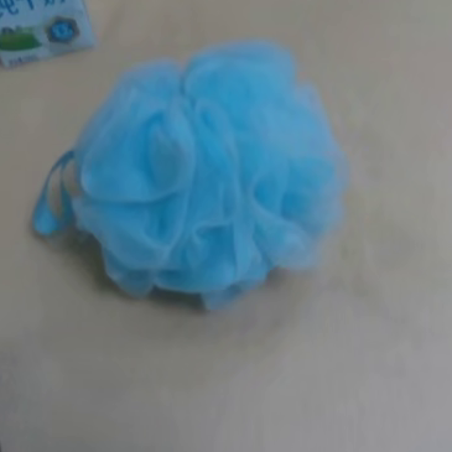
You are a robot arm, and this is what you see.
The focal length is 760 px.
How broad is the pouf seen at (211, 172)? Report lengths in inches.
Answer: 4.9 in wide.
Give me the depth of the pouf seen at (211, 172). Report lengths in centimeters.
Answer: About 34.1 cm.
